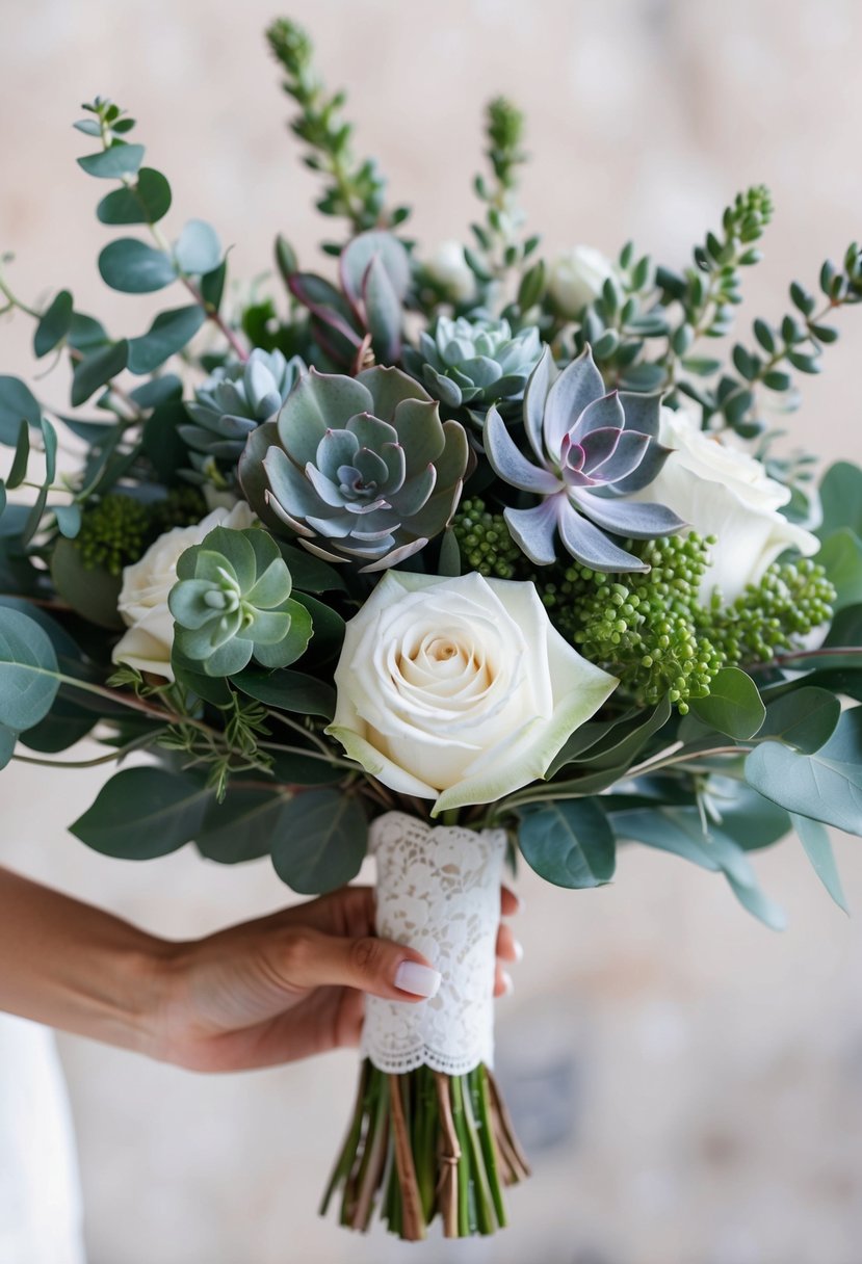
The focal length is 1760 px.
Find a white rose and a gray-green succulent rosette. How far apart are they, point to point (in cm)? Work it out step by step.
White rose: at (459, 686), depth ≈ 68.4 cm
Gray-green succulent rosette: at (358, 467), depth ≈ 69.6 cm
Gap in the image plane ≈ 9.5 cm
Depth gap = 69.6 − 68.4 = 1.2 cm
Distance = √(gap in the image plane² + depth gap²) = √(9.5² + 1.2²) = 9.6 cm
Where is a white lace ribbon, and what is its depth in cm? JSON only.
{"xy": [441, 930], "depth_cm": 81.0}
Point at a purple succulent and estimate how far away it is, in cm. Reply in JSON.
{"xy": [582, 466], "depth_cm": 70.6}
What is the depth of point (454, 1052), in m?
0.822
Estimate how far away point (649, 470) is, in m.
0.720
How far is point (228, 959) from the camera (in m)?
0.894
